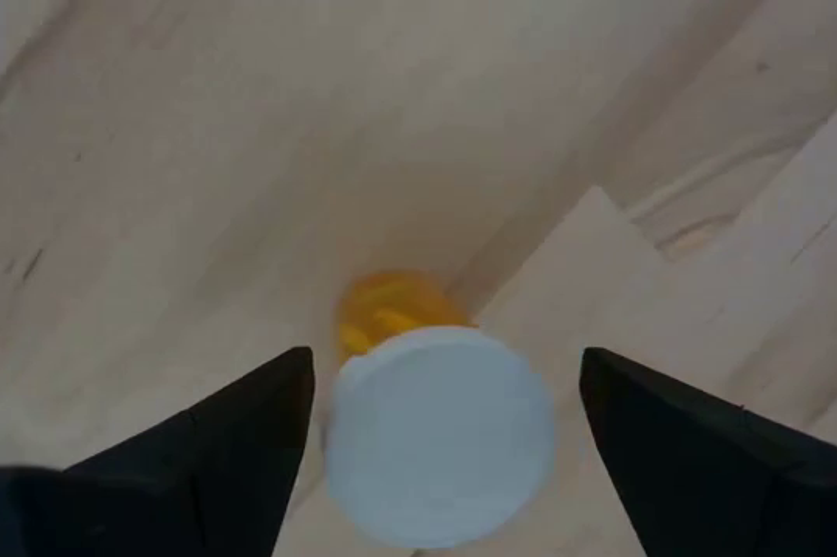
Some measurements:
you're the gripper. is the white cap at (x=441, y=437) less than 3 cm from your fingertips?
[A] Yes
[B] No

A

